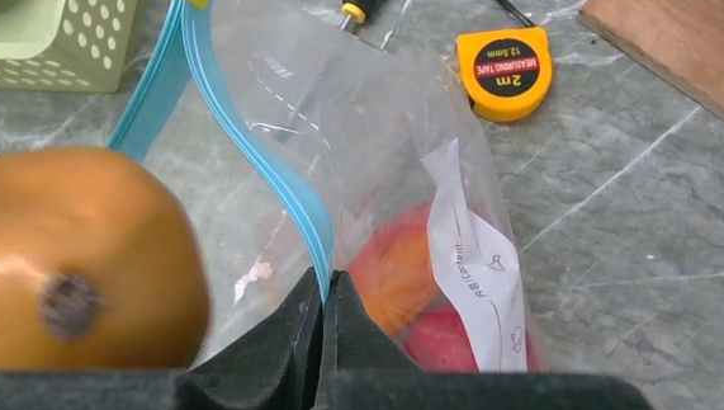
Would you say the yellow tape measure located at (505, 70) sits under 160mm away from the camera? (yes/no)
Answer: No.
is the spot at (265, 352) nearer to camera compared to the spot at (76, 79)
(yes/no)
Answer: Yes.
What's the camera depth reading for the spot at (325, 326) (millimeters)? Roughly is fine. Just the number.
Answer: 101
